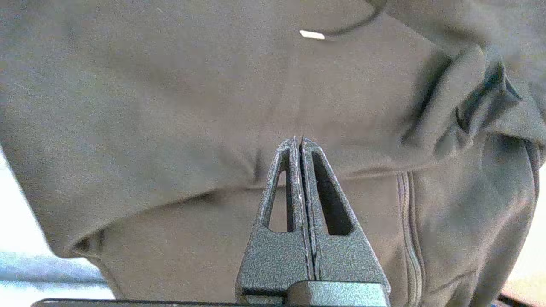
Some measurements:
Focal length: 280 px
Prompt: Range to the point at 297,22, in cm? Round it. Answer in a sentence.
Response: The z-distance from the camera to the point at 297,22 is 20 cm.

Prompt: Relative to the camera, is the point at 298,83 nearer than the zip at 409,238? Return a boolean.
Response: True

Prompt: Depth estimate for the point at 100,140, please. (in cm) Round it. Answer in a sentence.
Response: The point at 100,140 appears at a camera distance of 15 cm.

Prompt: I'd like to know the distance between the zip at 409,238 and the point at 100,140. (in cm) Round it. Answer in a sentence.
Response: The vector from the zip at 409,238 to the point at 100,140 has a length of 28 cm.

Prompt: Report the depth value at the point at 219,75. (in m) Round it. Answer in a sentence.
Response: In this image, the depth of the point at 219,75 is roughly 0.18 m.

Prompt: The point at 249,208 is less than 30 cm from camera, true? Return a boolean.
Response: True

